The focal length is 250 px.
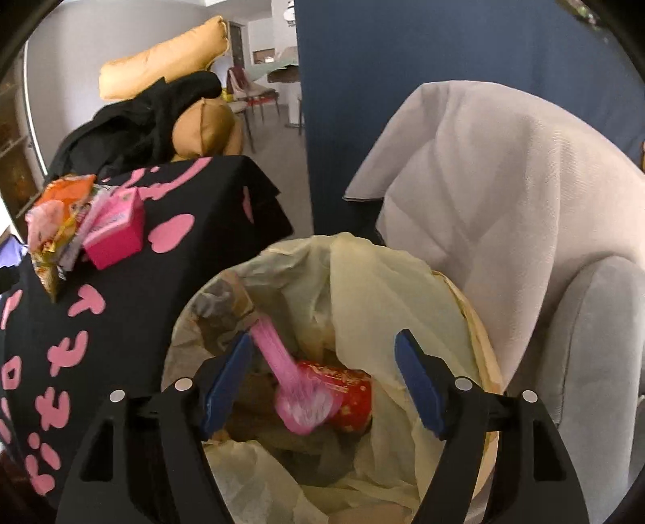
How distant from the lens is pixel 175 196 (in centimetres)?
32.4

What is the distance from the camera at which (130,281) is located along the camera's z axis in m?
0.21

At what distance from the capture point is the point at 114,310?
180mm

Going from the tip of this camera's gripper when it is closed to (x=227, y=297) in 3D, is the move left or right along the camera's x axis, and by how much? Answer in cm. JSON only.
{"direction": "left", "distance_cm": 7.4}

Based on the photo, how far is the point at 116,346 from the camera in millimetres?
155

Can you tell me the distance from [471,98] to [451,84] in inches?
2.78

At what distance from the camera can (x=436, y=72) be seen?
0.769ft

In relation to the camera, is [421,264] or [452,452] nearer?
[452,452]

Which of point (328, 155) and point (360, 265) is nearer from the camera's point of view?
point (360, 265)

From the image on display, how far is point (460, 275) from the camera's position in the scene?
0.567 ft

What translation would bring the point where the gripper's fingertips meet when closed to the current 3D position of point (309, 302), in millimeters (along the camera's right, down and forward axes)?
(-12, -11, 73)

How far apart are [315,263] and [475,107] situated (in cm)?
18.0

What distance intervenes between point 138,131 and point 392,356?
850mm

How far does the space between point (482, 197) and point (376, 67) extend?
252 mm

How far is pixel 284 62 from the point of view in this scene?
168.6 cm

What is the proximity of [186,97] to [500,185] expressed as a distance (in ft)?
2.08

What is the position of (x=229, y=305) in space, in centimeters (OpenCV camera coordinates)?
(-7.2, 2.6, 18.2)

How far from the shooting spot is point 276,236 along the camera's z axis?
0.60 m

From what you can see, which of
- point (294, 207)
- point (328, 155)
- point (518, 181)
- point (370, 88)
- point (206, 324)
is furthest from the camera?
point (294, 207)

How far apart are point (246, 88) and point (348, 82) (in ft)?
10.89

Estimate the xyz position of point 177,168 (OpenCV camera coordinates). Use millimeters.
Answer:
(-294, -207, 408)

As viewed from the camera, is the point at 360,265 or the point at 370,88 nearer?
the point at 360,265

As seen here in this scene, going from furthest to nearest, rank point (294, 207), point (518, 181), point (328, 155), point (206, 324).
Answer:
1. point (294, 207)
2. point (328, 155)
3. point (206, 324)
4. point (518, 181)

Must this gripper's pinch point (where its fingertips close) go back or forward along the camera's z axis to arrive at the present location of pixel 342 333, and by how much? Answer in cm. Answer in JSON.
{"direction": "forward", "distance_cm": 2.5}

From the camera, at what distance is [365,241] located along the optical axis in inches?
8.04

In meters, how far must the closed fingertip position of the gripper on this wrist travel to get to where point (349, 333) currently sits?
0.03

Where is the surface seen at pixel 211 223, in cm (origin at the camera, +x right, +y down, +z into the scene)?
(-13.7, -5.8, 28.1)
